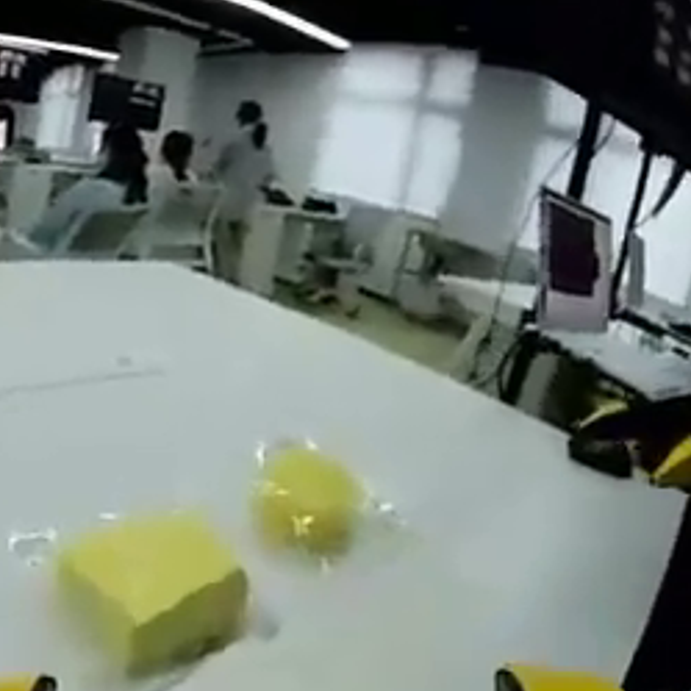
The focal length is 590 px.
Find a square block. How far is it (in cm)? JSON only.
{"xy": [151, 586], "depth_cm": 28.8}
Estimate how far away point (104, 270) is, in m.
1.129
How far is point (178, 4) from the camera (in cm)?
488.0
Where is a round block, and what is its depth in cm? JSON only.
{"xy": [309, 495], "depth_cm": 41.3}
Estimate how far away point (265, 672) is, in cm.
30.1
